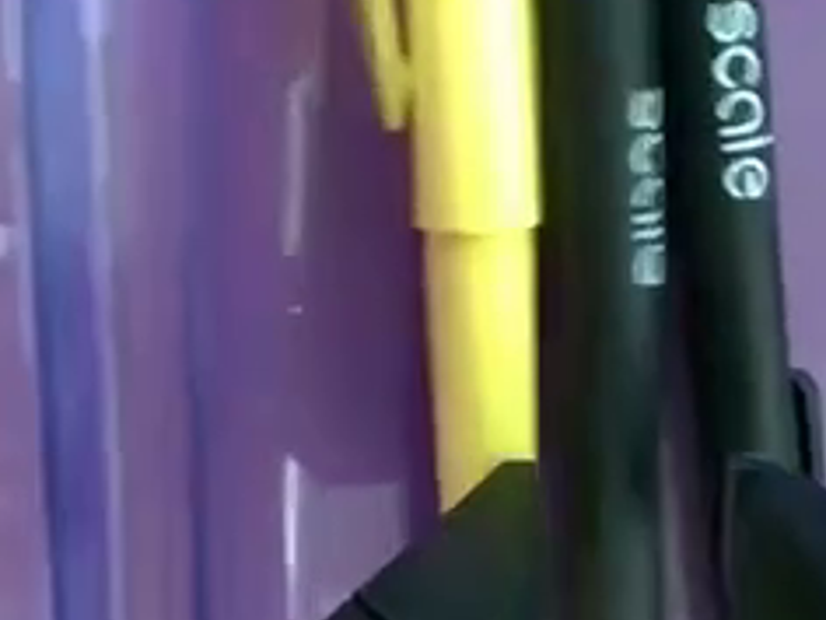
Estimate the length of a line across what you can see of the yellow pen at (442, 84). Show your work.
Real size ≈ 1.4 cm
Edge pixels: (372, 88), (533, 81)
Apparent size = √((533 − 372)² + (88 − 81)²) = 161 px
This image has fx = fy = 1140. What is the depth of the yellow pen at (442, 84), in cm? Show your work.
Depth = focal length × real size ÷ apparent size = 1140 × 1.4 ÷ 161 = 9.9 cm
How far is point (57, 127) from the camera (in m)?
0.094
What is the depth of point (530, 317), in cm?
10.0
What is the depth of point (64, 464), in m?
0.102
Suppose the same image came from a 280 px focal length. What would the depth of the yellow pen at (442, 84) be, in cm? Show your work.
Depth = focal length × real size ÷ apparent size = 280 × 1.4 ÷ 161 = 2.4 cm
